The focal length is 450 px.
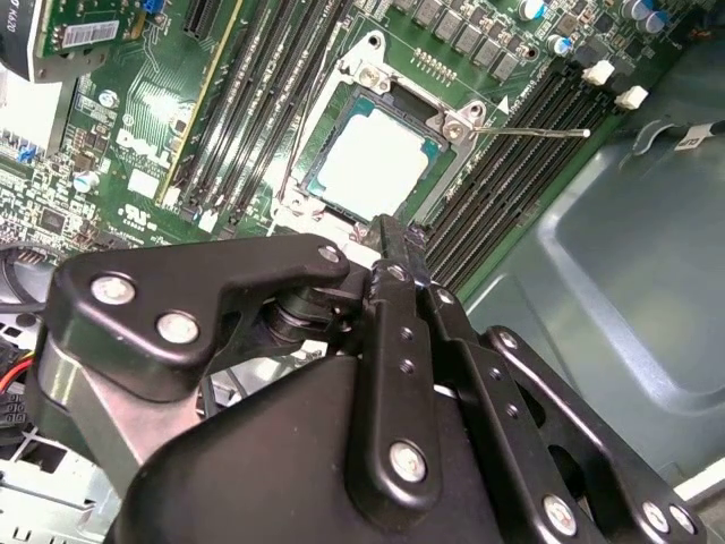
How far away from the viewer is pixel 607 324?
171mm

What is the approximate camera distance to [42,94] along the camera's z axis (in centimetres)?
19.5

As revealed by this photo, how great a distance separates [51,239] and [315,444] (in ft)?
0.804

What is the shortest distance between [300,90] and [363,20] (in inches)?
1.55

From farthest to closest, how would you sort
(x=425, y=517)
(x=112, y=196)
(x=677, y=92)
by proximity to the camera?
(x=112, y=196), (x=677, y=92), (x=425, y=517)

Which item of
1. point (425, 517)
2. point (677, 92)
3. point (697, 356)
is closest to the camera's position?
point (425, 517)

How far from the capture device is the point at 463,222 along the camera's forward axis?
0.775 ft

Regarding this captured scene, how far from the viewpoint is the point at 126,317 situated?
0.064 m

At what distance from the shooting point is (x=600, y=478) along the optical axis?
90mm

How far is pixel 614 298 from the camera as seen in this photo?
17.6 centimetres

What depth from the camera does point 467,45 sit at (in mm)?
188

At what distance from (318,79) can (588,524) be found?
0.189 meters

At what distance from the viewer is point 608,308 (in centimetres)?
17.5

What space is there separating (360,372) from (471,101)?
16.5 cm

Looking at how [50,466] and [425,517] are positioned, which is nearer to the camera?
[425,517]

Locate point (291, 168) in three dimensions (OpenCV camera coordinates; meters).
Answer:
(-0.034, -0.050, 0.220)

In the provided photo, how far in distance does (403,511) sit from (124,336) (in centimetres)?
4.4

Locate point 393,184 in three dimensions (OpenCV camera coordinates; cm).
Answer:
(1.6, -4.2, 21.9)

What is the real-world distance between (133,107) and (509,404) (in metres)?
0.208

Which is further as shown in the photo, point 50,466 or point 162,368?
point 50,466

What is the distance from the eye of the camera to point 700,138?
0.173 m

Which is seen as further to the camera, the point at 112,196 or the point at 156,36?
the point at 112,196

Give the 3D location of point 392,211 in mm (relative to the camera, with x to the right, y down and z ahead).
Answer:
(16, -29, 226)
